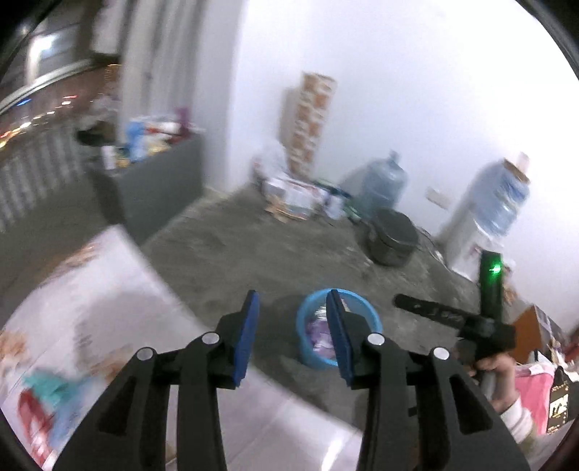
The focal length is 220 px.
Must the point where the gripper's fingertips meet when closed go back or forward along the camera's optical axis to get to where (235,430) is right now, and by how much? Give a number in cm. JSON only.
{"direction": "forward", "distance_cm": 4.1}

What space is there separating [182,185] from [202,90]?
57.4 centimetres

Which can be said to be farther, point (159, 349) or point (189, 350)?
point (159, 349)

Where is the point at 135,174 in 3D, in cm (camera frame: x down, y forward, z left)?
(-28.6, 73.4, 64.7)

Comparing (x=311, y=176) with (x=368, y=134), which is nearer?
(x=368, y=134)

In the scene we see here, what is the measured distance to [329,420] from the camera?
0.634ft

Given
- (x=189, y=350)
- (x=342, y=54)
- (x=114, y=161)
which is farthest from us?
(x=342, y=54)

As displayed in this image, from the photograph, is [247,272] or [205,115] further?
[205,115]

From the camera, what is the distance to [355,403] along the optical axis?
587 millimetres

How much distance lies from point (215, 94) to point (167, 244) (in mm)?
833

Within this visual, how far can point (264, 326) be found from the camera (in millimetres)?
760

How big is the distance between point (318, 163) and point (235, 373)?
1.611 meters

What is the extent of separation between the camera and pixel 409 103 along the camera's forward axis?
0.990m

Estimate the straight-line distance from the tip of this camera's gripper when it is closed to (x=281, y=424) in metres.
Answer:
0.173

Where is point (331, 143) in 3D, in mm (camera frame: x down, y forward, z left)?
(-680, 1397, -284)

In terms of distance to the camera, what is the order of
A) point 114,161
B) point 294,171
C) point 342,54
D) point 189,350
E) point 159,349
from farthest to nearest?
point 294,171
point 342,54
point 114,161
point 159,349
point 189,350

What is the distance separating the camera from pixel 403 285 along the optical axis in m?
1.020

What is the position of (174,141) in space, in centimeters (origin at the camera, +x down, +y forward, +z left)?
(-49.7, 89.7, 56.3)

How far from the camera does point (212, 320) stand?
2.409 feet

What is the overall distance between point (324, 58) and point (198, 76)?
792 mm

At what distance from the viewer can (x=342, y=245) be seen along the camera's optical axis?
1.161 m

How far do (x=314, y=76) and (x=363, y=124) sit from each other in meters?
0.433

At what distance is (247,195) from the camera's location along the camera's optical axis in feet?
4.457

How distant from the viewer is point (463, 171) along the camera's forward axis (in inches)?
40.75

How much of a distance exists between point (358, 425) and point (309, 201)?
3.701 ft

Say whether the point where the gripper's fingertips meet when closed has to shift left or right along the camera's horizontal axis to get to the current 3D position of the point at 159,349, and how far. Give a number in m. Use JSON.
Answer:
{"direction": "left", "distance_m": 0.166}

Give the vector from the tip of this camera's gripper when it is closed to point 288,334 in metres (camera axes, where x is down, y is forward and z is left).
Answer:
(0.293, 0.625, 0.004)
